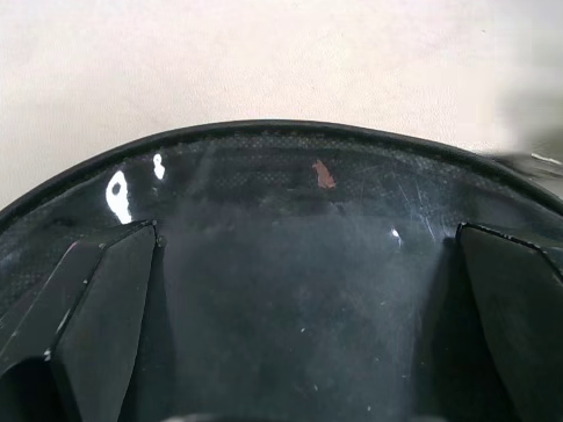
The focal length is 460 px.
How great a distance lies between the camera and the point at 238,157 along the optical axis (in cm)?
11.4

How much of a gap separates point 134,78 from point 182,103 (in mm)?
21

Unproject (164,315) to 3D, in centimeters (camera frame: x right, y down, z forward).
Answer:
(-2.5, 2.2, 9.7)

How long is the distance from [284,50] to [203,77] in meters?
0.030

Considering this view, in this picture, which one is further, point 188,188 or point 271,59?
point 271,59

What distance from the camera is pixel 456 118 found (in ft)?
0.472

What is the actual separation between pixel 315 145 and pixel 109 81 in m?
0.079

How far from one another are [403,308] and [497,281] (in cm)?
2.1

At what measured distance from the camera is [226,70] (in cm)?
15.5

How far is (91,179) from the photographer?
4.29 inches

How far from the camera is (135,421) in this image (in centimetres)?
8.7

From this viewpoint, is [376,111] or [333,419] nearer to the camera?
[333,419]

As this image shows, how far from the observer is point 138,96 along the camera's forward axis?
0.488ft

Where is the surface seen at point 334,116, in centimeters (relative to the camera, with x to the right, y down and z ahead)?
(1.7, -3.0, 14.6)

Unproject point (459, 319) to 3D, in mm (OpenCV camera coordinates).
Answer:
(37, 23, 98)

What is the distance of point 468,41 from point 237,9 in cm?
8.4

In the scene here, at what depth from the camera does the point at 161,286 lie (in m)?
0.100

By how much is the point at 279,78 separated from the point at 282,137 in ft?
0.144

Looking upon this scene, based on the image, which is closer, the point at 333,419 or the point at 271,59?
the point at 333,419

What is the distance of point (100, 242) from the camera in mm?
79

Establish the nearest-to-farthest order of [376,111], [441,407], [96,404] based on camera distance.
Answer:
1. [96,404]
2. [441,407]
3. [376,111]

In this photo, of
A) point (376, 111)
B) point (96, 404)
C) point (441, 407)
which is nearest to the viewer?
point (96, 404)

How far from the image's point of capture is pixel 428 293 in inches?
3.97
